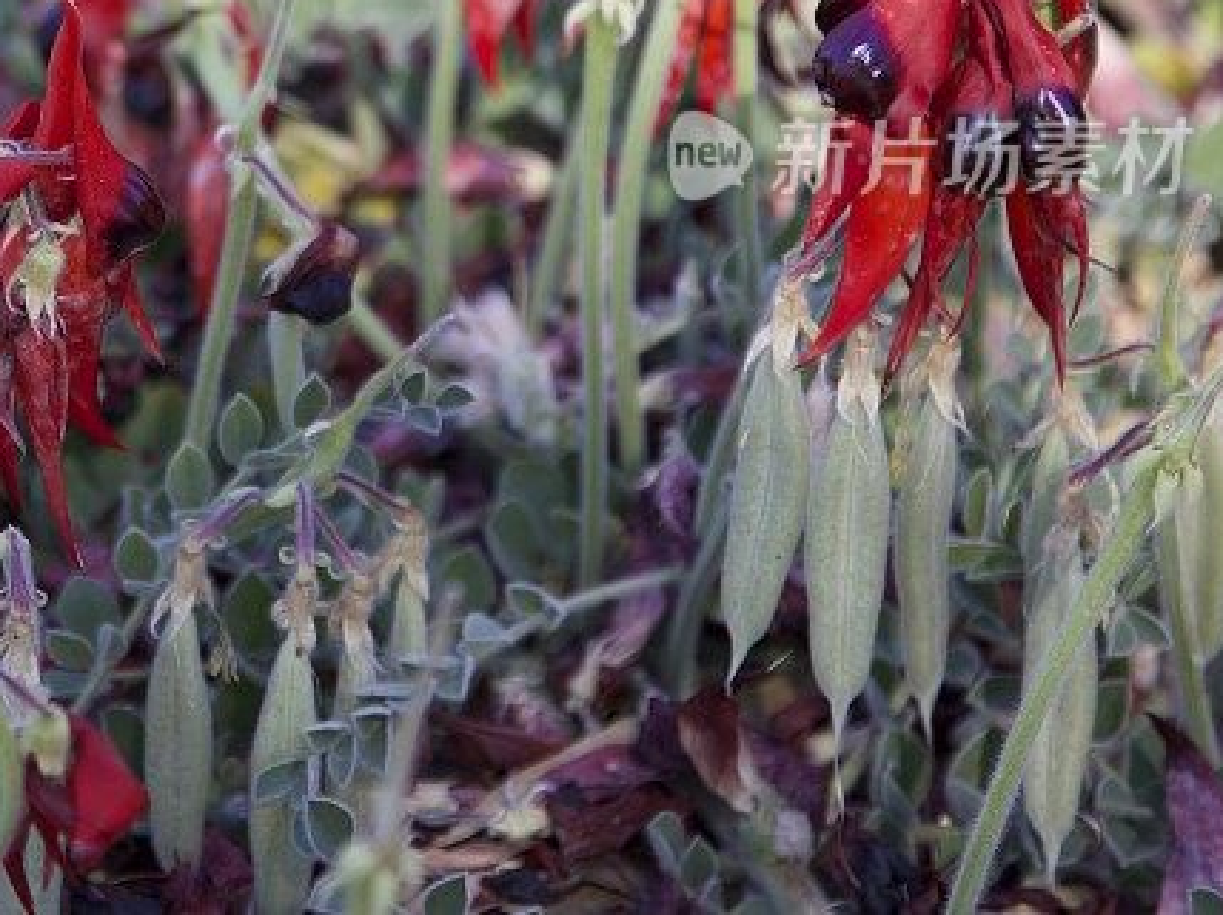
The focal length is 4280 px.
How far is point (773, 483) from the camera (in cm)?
69.1
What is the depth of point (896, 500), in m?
0.705
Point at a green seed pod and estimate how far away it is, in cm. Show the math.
Pixel: (848, 534)
Endpoints: (836, 751), (862, 332)
Apparent size = sqrt((862 - 836)^2 + (751 - 332)^2) = 420 px
True size: about 6.7 cm
Distance = focal length * true size / apparent size = 4280 * 6.7 / 420 = 68.3 cm
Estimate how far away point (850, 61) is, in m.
0.649
